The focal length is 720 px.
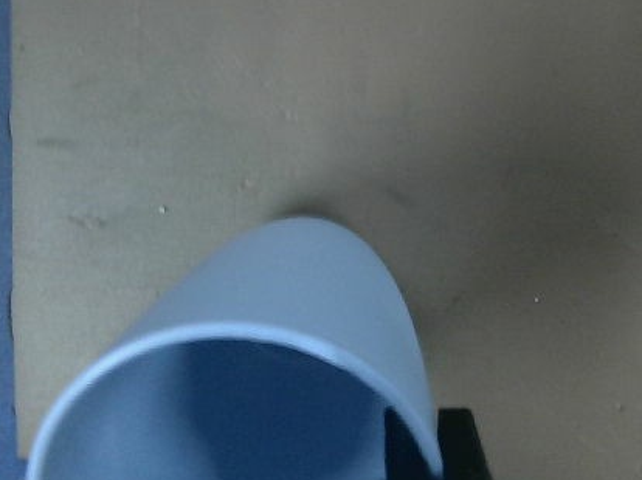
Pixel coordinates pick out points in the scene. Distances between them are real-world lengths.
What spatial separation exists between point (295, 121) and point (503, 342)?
0.317ft

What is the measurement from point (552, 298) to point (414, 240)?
4.7 cm

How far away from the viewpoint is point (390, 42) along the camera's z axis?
0.21m

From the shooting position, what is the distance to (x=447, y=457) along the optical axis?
14.0 cm

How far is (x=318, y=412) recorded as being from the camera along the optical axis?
221mm

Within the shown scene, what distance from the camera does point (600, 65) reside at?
0.661 feet

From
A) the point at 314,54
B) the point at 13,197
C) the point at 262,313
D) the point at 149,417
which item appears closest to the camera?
the point at 262,313

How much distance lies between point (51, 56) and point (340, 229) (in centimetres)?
10.4

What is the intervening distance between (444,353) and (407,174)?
0.06 m

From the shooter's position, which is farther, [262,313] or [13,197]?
[13,197]

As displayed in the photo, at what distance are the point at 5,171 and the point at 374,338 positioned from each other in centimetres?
14.9

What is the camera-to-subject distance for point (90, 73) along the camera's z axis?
0.22 metres

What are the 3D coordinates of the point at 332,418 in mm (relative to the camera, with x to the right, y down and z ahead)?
(4, 53, 218)

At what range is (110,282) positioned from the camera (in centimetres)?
24.3

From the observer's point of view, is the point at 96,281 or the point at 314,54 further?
the point at 96,281

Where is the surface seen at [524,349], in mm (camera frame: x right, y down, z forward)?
(66, 35, 229)

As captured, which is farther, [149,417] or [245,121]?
[245,121]

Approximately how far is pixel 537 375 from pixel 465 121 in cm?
8.6

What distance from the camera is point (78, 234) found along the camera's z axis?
240 millimetres

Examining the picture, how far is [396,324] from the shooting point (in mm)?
177

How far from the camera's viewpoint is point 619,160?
208 millimetres

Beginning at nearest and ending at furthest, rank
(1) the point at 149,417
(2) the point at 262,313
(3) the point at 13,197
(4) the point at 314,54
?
(2) the point at 262,313 → (1) the point at 149,417 → (4) the point at 314,54 → (3) the point at 13,197

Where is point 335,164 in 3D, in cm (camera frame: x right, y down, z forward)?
(0.5, -2.3, 22.1)
